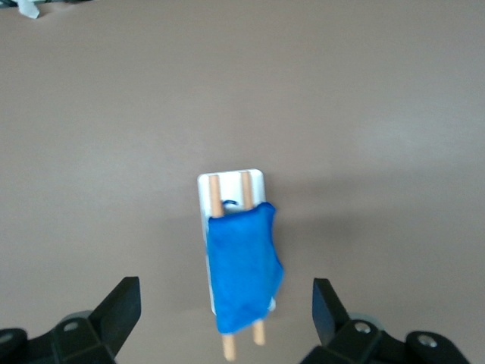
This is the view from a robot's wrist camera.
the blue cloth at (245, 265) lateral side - Right.
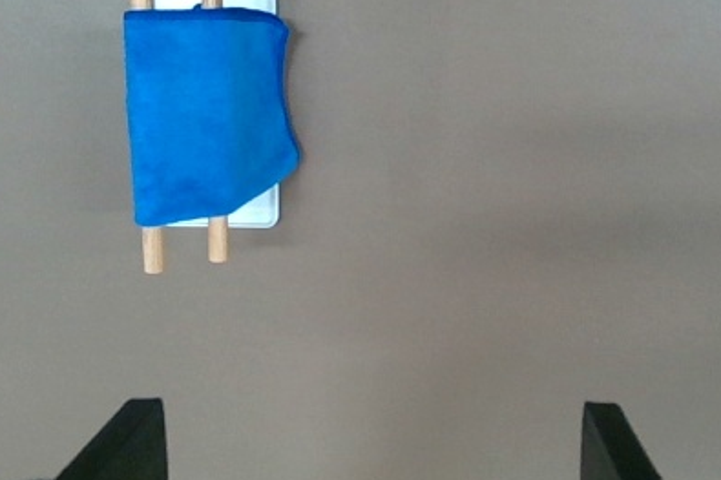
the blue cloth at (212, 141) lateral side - Left.
